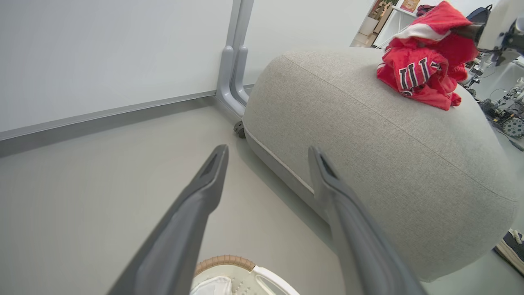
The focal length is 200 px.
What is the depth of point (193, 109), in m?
0.756
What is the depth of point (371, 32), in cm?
374.8
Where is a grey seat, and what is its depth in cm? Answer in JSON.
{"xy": [415, 154], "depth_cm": 32.8}
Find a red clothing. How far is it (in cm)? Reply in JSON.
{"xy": [421, 70], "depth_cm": 33.7}
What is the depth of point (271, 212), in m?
0.539
